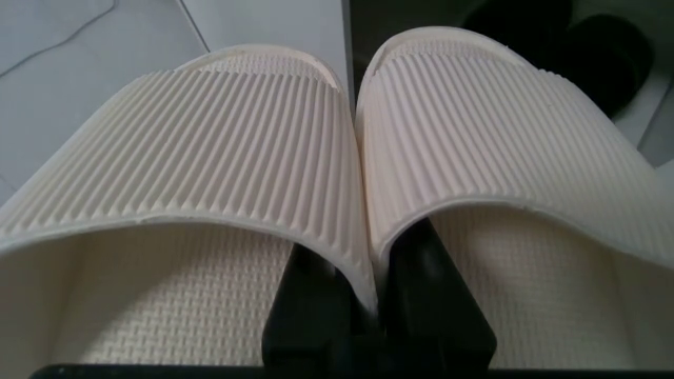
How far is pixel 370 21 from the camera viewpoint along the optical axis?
1.560 feet

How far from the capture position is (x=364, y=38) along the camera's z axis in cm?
46.1
